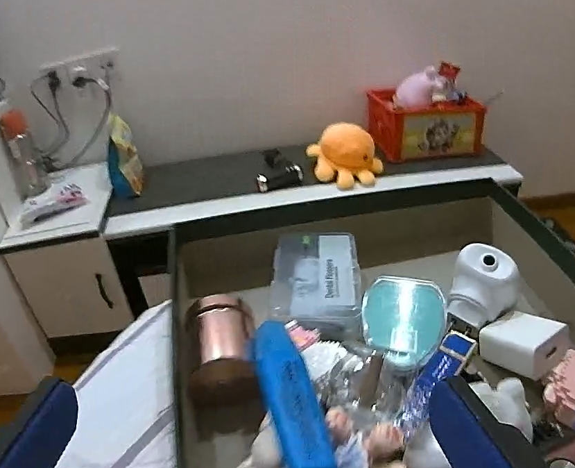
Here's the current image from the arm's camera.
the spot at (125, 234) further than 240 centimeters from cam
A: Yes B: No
B
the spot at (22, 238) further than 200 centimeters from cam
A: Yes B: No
B
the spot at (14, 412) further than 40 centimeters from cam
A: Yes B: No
A
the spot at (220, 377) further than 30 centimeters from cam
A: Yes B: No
B
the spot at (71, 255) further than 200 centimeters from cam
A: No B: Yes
A
